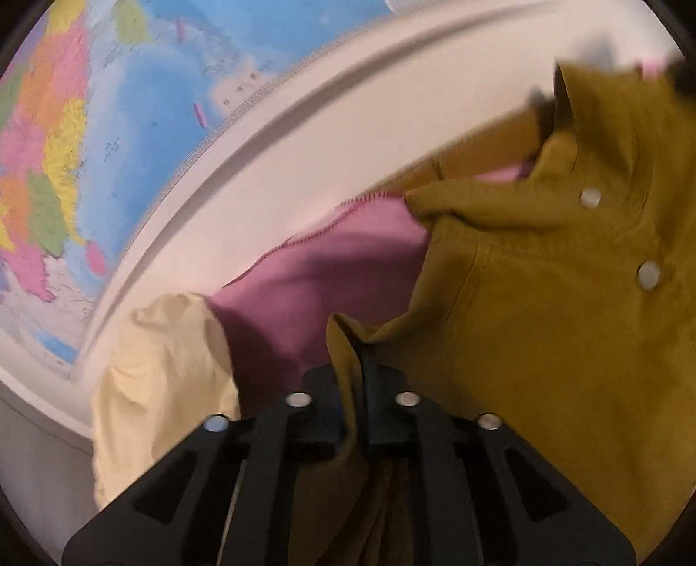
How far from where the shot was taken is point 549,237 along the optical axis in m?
0.110

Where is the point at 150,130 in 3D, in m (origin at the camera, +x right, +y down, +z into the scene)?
(-0.122, -0.093, 0.112)

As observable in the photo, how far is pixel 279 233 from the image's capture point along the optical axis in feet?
0.622

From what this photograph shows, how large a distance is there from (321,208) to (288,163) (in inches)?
1.58

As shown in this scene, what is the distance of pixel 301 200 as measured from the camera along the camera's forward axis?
17.5cm

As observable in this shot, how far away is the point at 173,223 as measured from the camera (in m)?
0.162

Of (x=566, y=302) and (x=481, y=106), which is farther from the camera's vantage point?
(x=481, y=106)

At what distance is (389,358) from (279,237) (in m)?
0.126

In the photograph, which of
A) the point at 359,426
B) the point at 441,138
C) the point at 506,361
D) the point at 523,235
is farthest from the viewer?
the point at 441,138

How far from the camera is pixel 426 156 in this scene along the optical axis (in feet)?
0.543

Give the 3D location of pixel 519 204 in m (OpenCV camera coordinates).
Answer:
(0.089, -0.040, 0.117)

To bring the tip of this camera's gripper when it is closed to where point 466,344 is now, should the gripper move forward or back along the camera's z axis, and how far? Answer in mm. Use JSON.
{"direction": "back", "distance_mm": 24}

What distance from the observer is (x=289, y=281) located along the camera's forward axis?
187 mm

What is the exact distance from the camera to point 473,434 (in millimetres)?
60

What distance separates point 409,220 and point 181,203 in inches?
6.12

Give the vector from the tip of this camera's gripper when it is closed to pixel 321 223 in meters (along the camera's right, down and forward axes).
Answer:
(-0.019, -0.075, 0.054)

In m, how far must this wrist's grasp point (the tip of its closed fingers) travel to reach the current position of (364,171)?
0.115

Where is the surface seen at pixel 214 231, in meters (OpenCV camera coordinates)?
(-0.098, -0.036, 0.176)

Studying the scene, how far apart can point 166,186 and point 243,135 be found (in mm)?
64

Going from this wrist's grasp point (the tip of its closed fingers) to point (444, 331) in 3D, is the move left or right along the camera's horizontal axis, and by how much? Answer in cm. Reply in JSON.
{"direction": "right", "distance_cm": 4.3}

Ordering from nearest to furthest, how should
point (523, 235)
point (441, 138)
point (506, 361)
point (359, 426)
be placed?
1. point (359, 426)
2. point (506, 361)
3. point (523, 235)
4. point (441, 138)

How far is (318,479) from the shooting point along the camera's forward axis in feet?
0.228

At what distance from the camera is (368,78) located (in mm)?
124

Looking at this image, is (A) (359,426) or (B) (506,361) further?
(B) (506,361)

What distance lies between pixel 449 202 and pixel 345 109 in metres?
0.082

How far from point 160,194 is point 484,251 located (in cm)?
20.4

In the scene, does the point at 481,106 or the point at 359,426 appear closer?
the point at 359,426
